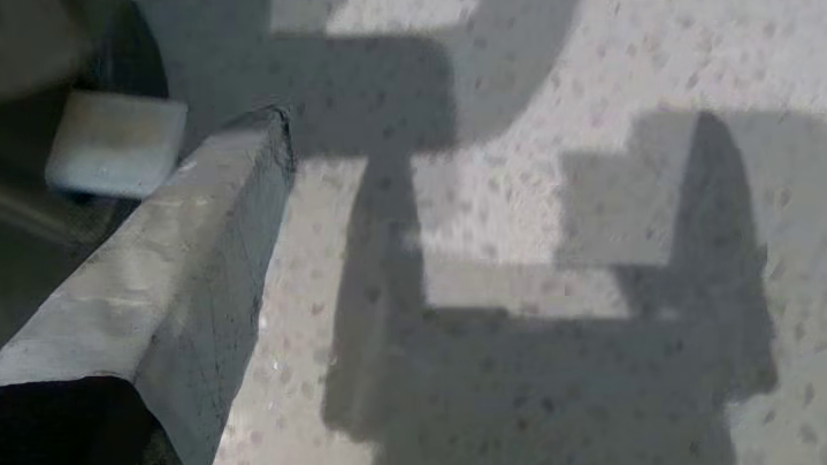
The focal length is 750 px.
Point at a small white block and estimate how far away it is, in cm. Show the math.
Location: (119, 138)
Edges: (109, 194), (121, 95)
Apparent span = sqrt((121 - 109)**2 + (194 - 95)**2) = 100 px
Real span ~ 1.8 cm
Distance = focal length * real span / apparent span = 750 * 1.8 / 100 = 13.5 cm
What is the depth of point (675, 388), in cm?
17.2
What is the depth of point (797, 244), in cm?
18.4
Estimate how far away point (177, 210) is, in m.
0.10
